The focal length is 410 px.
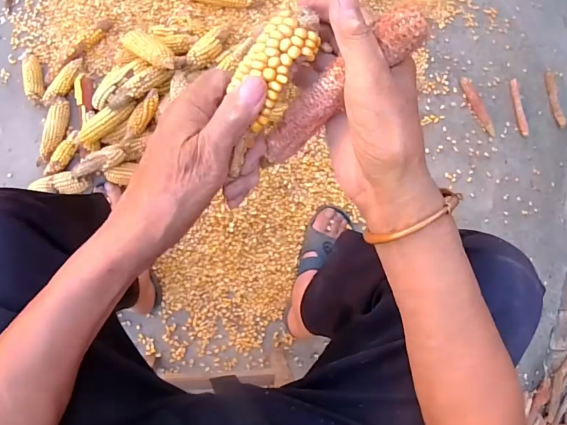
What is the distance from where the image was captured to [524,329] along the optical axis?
298 millimetres

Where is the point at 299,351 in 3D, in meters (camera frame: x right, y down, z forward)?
(0.031, 0.265, 0.760)

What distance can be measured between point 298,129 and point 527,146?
0.787 metres

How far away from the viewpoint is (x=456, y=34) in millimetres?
804

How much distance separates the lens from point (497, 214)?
827 millimetres

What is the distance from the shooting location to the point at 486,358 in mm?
249

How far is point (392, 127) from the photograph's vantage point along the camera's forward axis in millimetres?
209

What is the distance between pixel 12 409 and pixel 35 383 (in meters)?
0.029

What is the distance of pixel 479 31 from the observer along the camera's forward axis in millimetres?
804

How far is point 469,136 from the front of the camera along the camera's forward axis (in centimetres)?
81.4

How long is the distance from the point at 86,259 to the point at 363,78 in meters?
0.192

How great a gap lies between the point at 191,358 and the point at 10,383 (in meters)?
0.551

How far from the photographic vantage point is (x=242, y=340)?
0.749 metres

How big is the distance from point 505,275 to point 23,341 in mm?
365

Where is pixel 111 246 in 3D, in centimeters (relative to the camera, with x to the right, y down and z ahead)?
(-10.2, 1.8, 23.0)

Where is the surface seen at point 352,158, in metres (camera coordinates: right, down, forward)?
(0.041, -0.033, 0.244)

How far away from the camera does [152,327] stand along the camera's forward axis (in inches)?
28.81
